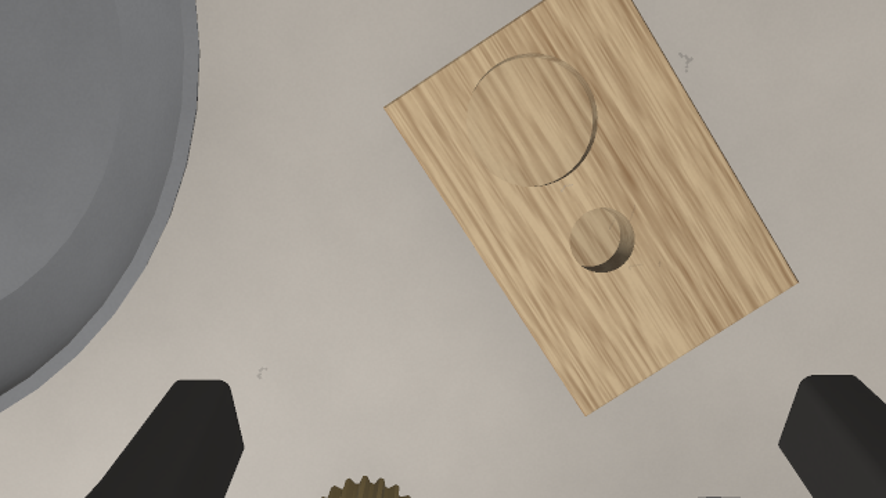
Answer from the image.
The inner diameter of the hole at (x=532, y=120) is 1 inch.
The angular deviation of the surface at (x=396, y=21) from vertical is 90 degrees.
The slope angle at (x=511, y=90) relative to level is 0 degrees.
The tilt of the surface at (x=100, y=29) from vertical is 90 degrees.
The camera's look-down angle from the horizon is 84 degrees.
